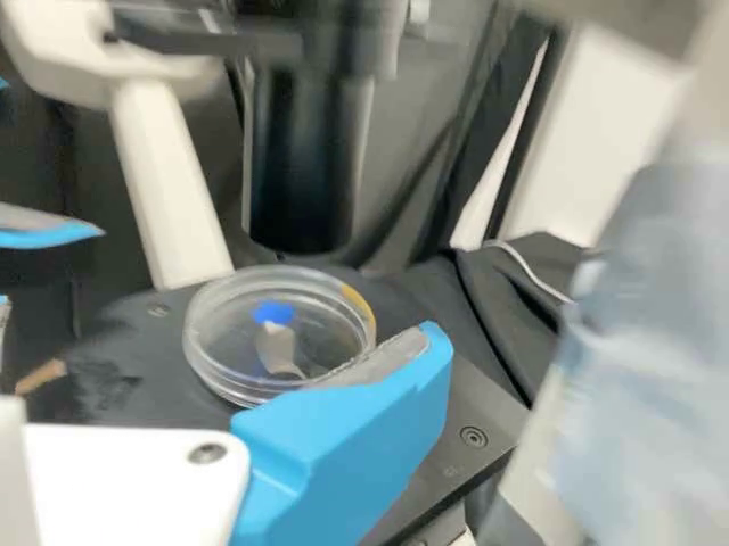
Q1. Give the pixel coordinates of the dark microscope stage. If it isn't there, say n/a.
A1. <463, 455>

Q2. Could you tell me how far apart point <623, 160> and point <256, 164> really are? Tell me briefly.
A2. Point <623, 160> and point <256, 164> are 0.780 m apart.

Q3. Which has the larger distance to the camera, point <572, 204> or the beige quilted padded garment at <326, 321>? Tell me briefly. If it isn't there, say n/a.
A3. n/a

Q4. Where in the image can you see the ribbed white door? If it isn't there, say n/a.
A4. n/a

